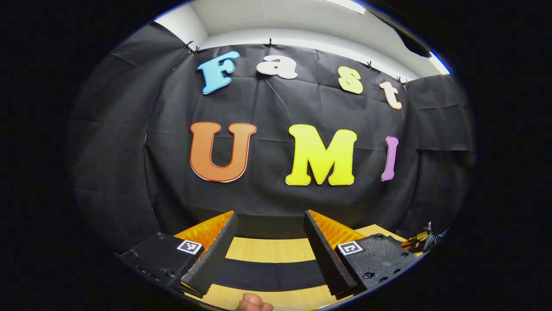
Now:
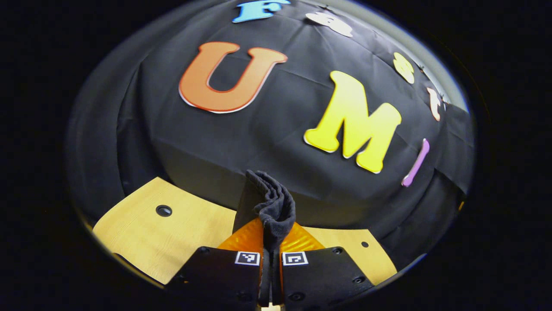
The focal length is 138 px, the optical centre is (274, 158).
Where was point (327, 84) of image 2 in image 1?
[289, 140]
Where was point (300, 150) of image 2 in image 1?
[286, 190]
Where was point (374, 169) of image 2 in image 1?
[347, 182]
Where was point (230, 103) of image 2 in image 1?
[232, 173]
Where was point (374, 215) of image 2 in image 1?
[373, 212]
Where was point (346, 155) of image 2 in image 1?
[319, 182]
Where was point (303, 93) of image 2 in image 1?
[275, 153]
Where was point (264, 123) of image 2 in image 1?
[258, 180]
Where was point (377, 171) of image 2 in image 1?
[351, 182]
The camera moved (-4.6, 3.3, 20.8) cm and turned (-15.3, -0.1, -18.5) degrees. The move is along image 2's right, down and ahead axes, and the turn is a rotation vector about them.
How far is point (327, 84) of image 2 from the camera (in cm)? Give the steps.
In image 1: (289, 140)
Lens distortion: too large to triangulate
Depth ≈ 33.4 cm
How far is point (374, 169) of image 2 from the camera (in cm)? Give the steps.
In image 1: (347, 182)
Lens distortion: too large to triangulate
Depth ≈ 40.3 cm
